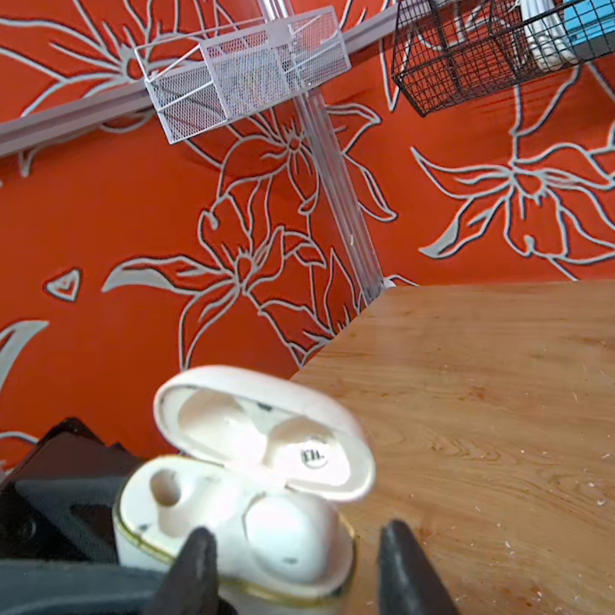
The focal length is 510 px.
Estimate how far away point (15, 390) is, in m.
0.568
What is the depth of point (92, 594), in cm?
10.8
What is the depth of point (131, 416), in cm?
65.3
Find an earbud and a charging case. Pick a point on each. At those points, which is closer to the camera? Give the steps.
Earbud: at (293, 524), depth ≈ 9.9 cm
Charging case: at (267, 435), depth ≈ 12.1 cm
Comparison: 9.9 < 12.1
Closer to the camera: earbud
